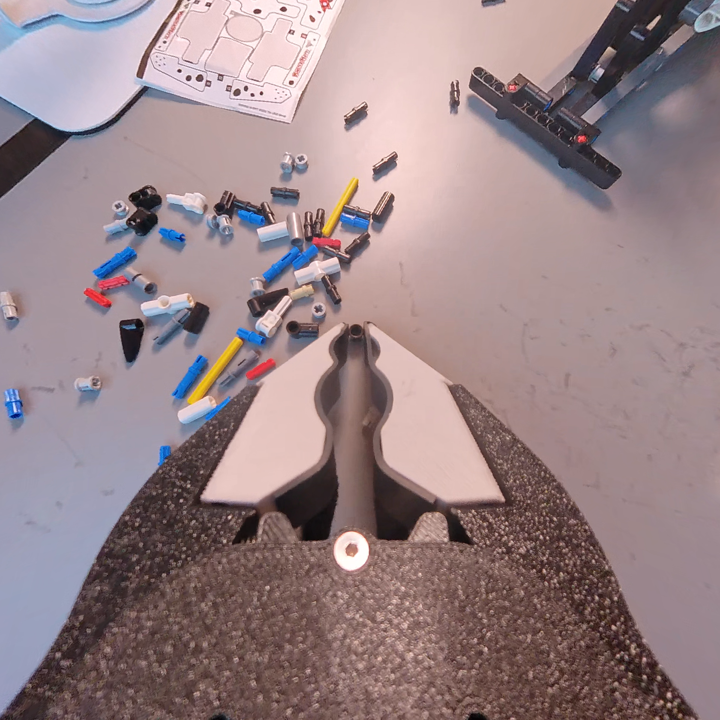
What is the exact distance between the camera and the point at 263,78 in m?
0.191

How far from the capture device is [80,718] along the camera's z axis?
36mm

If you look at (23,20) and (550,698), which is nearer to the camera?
(550,698)

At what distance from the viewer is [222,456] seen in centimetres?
7.3

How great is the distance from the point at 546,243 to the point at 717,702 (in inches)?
8.06

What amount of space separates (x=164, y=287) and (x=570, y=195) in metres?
0.232

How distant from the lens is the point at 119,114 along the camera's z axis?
0.639ft

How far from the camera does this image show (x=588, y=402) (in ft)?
0.474

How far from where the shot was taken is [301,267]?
0.546 feet

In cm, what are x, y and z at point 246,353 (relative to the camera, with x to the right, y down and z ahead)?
(-5.9, -0.4, 15.7)

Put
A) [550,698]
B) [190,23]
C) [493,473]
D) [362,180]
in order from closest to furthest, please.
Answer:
[550,698], [493,473], [362,180], [190,23]

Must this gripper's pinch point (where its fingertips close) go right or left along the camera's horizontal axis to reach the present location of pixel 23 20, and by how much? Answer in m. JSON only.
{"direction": "left", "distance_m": 0.229}

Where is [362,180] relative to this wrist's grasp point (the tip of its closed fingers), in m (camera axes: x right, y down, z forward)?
(0.002, -0.091, 0.025)

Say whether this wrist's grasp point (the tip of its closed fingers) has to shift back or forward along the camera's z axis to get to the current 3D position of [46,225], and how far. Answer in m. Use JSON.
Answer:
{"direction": "forward", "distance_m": 0.026}

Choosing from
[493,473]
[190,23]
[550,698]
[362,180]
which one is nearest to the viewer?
[550,698]

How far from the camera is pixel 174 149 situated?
188 mm

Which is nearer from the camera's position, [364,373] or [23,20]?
[364,373]

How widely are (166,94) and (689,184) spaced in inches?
12.60

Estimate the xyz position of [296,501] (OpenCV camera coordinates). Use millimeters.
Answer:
(-14, 31, 67)

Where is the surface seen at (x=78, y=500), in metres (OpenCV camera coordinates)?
(-0.134, 0.067, 0.144)

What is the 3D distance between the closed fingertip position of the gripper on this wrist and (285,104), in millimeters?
157

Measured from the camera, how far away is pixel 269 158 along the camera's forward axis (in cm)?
18.4

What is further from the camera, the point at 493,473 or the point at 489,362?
the point at 489,362

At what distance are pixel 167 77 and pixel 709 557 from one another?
38.5 centimetres

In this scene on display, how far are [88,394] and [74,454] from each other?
0.030 m

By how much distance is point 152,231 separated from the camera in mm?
175
